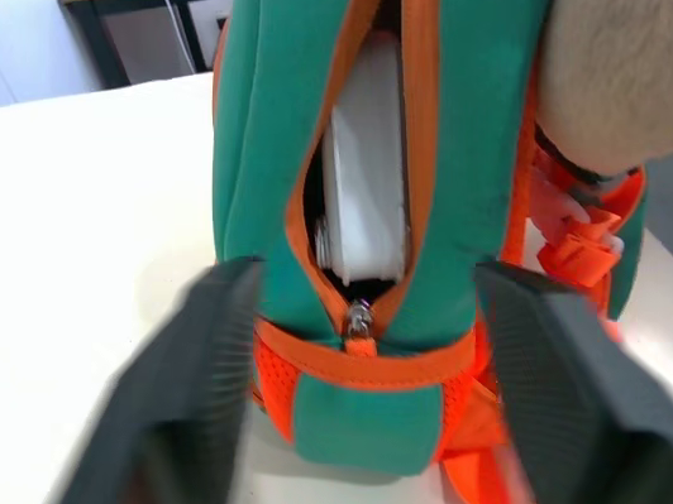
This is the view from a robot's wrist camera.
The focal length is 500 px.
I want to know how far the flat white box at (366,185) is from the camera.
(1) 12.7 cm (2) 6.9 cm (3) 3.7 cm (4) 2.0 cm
(1)

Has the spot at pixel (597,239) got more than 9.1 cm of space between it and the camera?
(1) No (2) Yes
(2)

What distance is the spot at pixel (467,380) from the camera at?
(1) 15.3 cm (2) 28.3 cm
(1)

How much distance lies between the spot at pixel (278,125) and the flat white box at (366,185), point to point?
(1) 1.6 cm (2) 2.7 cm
(2)

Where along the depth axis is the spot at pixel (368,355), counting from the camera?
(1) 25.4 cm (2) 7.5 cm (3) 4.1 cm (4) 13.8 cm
(4)

